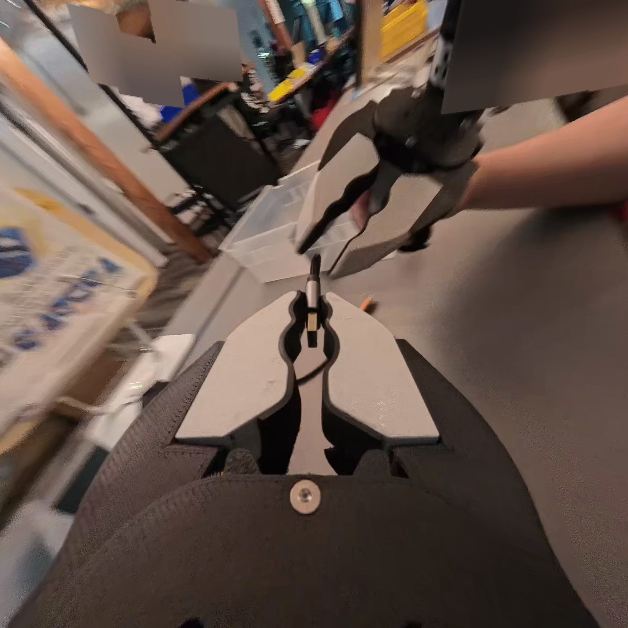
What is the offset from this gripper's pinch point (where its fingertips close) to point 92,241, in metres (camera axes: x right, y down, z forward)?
(-0.360, -0.108, 0.284)

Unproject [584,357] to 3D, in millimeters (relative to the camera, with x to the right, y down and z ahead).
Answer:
(197, 32, 192)

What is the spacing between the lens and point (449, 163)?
170mm

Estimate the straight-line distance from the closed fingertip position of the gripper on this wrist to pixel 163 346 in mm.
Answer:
541

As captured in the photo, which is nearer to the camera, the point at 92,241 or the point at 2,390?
the point at 2,390

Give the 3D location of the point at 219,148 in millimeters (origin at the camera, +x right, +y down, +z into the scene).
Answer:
(-382, -670, 1064)

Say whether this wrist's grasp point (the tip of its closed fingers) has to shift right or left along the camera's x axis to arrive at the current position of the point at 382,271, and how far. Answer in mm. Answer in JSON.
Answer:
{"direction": "right", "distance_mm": 95}

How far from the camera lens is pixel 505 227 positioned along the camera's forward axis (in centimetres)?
30.5

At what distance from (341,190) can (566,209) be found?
276mm

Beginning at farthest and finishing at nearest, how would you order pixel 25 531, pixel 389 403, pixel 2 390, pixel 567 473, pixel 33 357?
pixel 25 531 → pixel 33 357 → pixel 2 390 → pixel 567 473 → pixel 389 403

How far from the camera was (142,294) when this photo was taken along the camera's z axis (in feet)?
1.470

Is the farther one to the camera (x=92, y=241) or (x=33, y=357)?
(x=92, y=241)

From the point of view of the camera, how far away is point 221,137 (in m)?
1.097

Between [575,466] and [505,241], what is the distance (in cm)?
22.4

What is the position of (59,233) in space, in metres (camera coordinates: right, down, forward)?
(-0.390, -0.123, 0.404)

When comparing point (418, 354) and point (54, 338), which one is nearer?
point (418, 354)

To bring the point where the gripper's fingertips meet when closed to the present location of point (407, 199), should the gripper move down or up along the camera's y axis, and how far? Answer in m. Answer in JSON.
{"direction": "up", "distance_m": 0.063}

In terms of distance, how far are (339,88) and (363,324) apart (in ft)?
17.529

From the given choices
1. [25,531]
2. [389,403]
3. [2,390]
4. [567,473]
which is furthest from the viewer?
[25,531]

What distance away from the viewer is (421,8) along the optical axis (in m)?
1.353

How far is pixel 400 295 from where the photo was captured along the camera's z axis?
0.321 m

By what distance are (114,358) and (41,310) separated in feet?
8.252

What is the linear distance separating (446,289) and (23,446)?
3351 millimetres

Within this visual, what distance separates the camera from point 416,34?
1.426 meters

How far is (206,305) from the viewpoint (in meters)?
0.602

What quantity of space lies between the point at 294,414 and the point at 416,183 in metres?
0.233

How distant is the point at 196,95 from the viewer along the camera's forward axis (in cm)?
200.3
